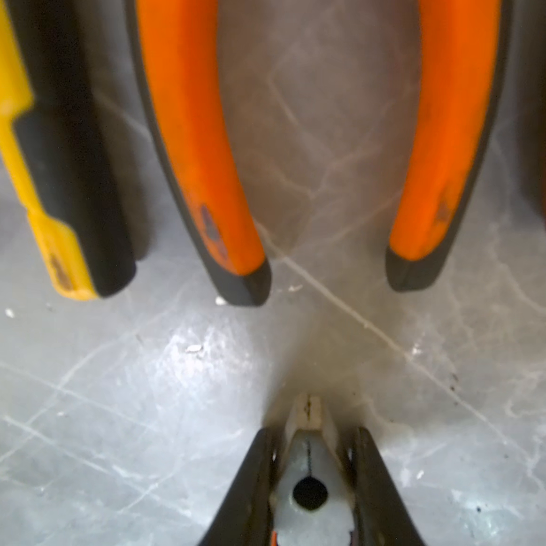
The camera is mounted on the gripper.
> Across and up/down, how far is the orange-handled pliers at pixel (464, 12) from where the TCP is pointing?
You'd go 2.2 centimeters to the right and 9.8 centimeters up.
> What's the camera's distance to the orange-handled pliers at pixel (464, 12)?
About 4.5 centimeters from the camera.
